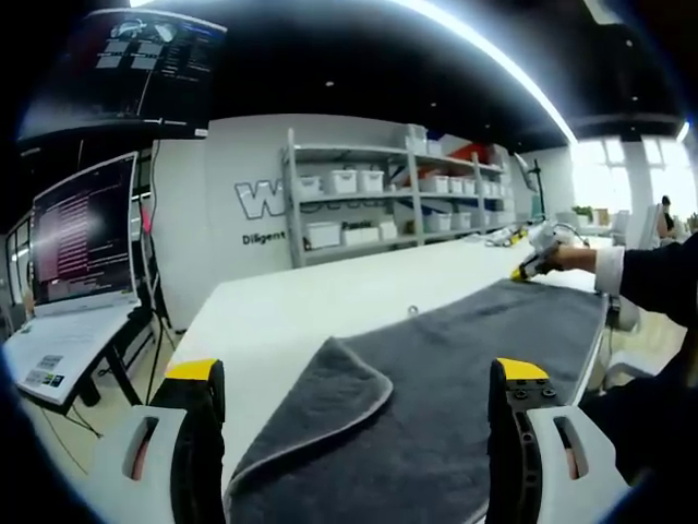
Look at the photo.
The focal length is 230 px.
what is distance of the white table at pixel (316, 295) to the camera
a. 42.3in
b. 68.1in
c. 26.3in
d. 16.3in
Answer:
c. 26.3in
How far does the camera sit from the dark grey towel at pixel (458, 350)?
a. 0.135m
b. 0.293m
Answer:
b. 0.293m
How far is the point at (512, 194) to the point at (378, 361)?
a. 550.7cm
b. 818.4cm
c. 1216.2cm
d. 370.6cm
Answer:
a. 550.7cm
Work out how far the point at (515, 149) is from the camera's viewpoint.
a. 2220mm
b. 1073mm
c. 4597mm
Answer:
c. 4597mm
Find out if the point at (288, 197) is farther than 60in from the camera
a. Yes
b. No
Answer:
a. Yes
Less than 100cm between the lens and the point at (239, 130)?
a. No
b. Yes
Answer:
a. No
